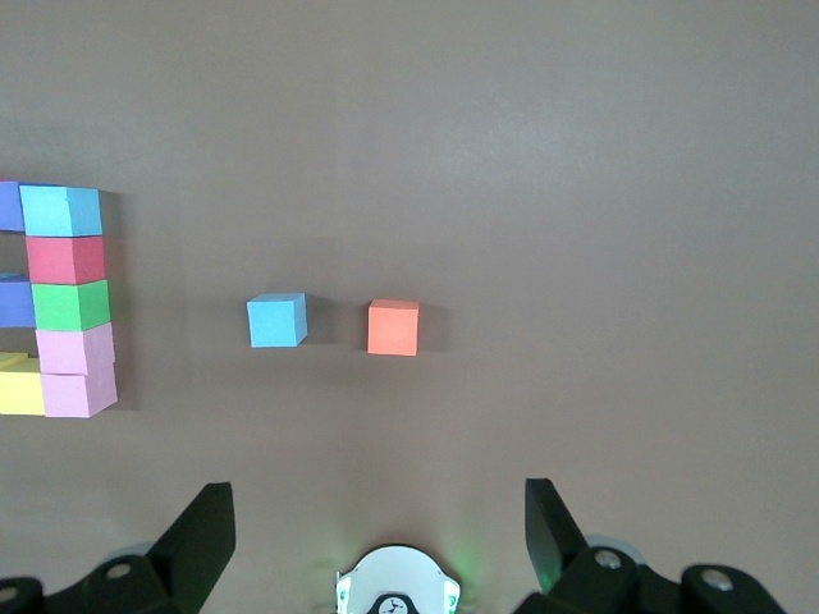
**With the gripper fingers opening to 10 centimeters, is the blue block located at 277,316 too wide to fit between them? (Y/N)**
N.

**In the camera view, which way is the orange cube located at 393,319 from the blue cube located at 15,287: left or right?**
Right.

**what move in the camera's directions, left/right, up/down and forward/back, gets the blue block located at 277,316 to where the orange cube located at 393,319 is?**
Right by 14.5 centimeters; down by 0.3 centimeters; forward by 0.0 centimeters.

**Is the measured width of the orange cube located at 393,319 above 4 centimeters? (Y/N)**
Y.

